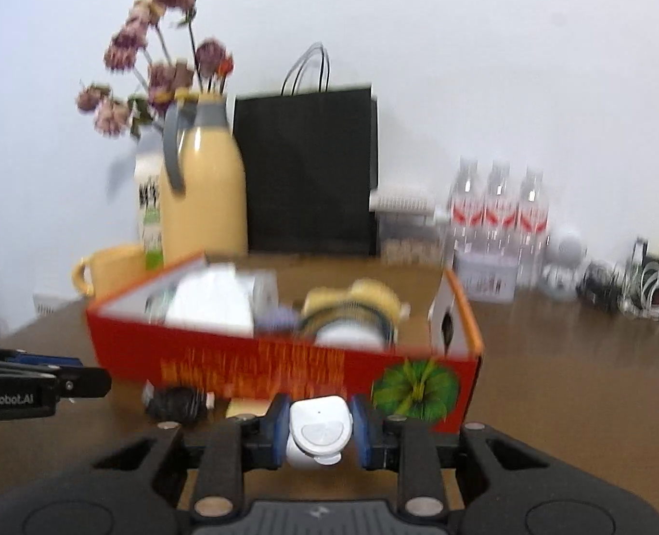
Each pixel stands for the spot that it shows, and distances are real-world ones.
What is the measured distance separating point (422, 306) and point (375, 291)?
0.11 metres

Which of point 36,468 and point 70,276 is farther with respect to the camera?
point 70,276

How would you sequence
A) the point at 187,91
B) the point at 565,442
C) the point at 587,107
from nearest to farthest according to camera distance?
the point at 565,442
the point at 187,91
the point at 587,107

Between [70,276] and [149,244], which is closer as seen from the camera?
[149,244]

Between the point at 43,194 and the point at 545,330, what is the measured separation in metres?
1.36

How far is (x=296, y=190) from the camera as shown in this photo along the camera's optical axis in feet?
1.96

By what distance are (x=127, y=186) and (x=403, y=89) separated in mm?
688

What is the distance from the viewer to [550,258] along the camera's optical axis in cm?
57.3

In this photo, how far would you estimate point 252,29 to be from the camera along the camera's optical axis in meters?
0.64

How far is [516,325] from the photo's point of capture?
16.98 inches

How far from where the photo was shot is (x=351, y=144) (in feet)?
1.80

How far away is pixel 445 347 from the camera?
1.011 feet

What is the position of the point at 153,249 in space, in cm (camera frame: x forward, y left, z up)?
(61.5, 32.9, 4.1)

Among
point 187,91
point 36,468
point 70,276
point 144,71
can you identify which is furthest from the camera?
point 70,276

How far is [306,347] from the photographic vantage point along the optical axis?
22.5 cm

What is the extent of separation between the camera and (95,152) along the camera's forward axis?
2.632ft

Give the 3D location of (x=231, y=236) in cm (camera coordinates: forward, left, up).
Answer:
(52.4, 14.6, 4.9)

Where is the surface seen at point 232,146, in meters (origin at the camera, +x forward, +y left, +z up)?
(0.513, 0.145, 0.188)

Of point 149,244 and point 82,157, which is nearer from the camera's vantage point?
point 149,244

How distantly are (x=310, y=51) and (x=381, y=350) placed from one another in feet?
2.11

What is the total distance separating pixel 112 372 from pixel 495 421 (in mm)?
341

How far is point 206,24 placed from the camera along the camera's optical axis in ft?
2.14

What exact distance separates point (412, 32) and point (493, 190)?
0.34 meters
